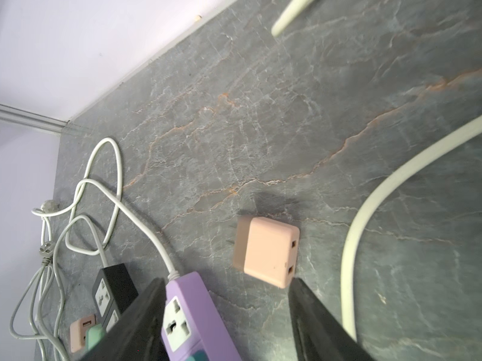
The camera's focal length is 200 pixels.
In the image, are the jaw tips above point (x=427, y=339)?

Yes

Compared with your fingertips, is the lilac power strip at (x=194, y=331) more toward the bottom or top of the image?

Bottom

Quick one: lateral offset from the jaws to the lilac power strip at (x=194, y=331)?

Left by 2.6 centimeters

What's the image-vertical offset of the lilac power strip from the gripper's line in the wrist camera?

Down by 10.4 centimeters

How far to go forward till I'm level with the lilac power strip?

Roughly 3.8 centimeters

